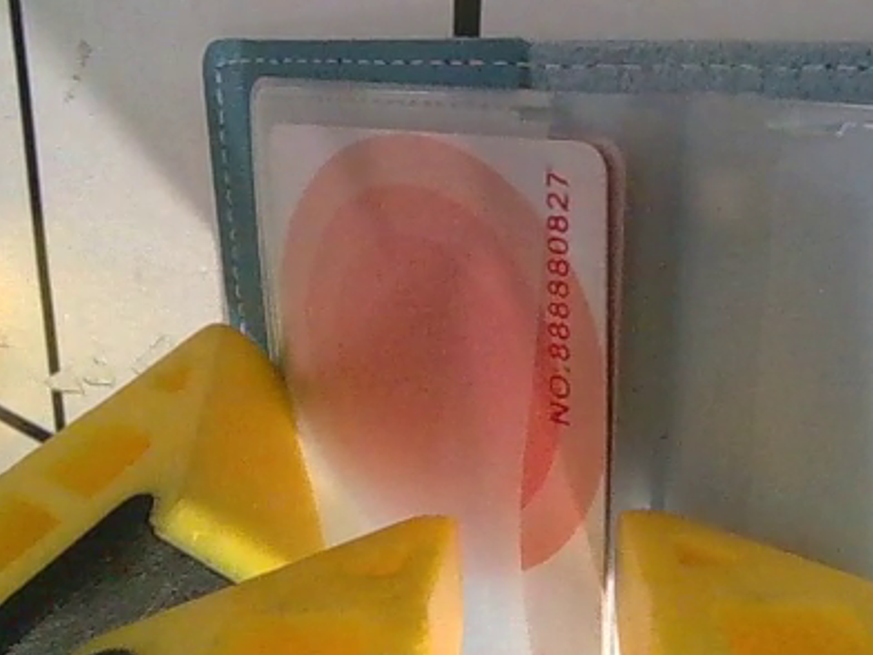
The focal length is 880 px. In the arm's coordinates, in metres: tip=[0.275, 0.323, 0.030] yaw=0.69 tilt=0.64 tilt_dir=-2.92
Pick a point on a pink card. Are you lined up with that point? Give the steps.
Pink card: pixel (406, 337)
Going straight down, the gripper lands at: (580, 520)
Offset right in the image ≈ -0.024 m
Offset up in the image ≈ 0.018 m
Image right, in the arm's axes = (cos(yaw), sin(yaw)) = (cos(0.69), sin(0.69)) = (0.771, 0.637)
Image up, in the arm's axes = (-sin(yaw), cos(yaw)) = (-0.637, 0.771)
Move = offset right × image right + offset up × image up = -0.024 × (0.771, 0.637) + 0.018 × (-0.637, 0.771) = (-0.030, -0.001) m
Target = tip + move = (0.275, 0.323) + (-0.030, -0.001) = (0.245, 0.322) m
Length of the move = √((-0.030)² + (-0.001)²) = 0.030 m
Lined up (within 0.02 m)? 0.030 ≥ 0.02, so no
